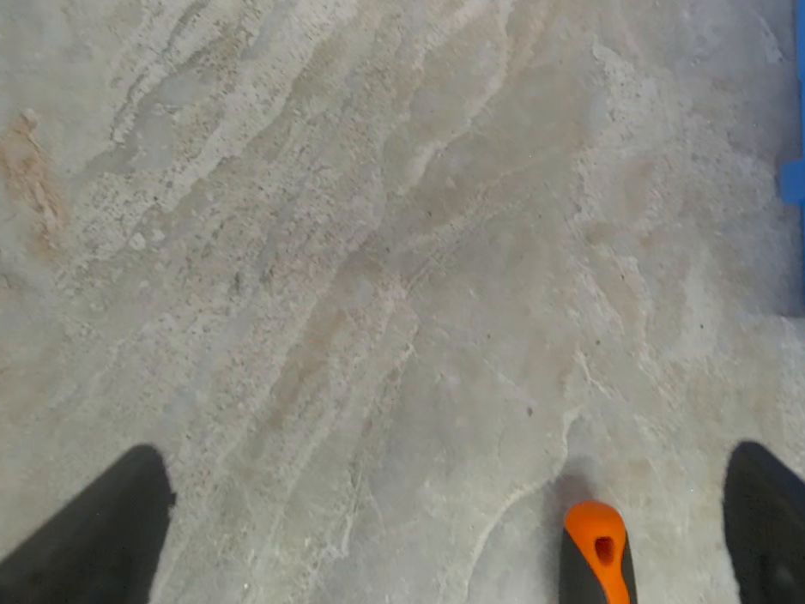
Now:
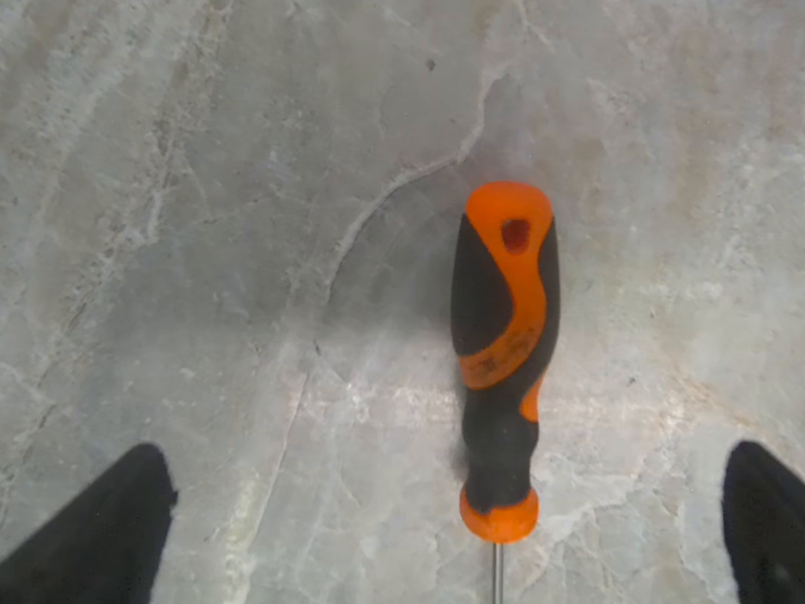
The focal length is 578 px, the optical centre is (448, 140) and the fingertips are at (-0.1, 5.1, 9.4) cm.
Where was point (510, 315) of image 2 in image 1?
out of view
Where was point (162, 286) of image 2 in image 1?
[350, 591]
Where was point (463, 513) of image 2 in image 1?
out of view
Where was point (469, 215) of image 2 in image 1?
[569, 531]
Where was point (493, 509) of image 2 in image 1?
out of view
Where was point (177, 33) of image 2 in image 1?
[366, 398]
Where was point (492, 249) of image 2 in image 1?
[590, 561]
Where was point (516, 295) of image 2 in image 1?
[609, 598]
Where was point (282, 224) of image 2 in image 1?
[434, 537]
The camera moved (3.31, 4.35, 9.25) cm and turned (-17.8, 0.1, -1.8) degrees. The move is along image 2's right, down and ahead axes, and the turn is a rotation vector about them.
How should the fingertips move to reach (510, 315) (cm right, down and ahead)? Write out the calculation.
In image 1: out of view, so can't triangulate
Depth ≈ 12.7 cm
Right of the camera ≈ 1.4 cm
Down from the camera ≈ 3.6 cm
Offset = (right, down, depth) - fingertips = (1.4, 3.6, 12.7) - (-0.1, 5.1, 9.4) = (1.5, -1.5, 3.3) cm
Between the fingers? no
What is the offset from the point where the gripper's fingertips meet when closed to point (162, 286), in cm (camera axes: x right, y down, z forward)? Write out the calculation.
In image 1: (350, 591)
Lens distortion: small
Corrected for the turn = (350, 591) rotated by (17.8, -0.1, 1.8) degrees = (355, 350)
Parallax in x = 355 - 162 = 193 px
Pixels from centre = 355 - 448 = -93 px
Depth = (focal length * move right - pixels from centre * move ahead) / parallax = (578 * 3.31 - (-93) * 9.25) / 193 = (1913.18 - (-860.25)) / 193 = 2773.43 / 193 = 14.4 cm
Right of the camera ≈ -7.1 cm
Down from the camera ≈ 3.4 cm
Offset = (right, down, depth) - fingertips = (-7.1, 3.4, 14.4) - (-0.1, 5.1, 9.4) = (-7.0, -1.7, 5.0) cm
Between the fingers? no
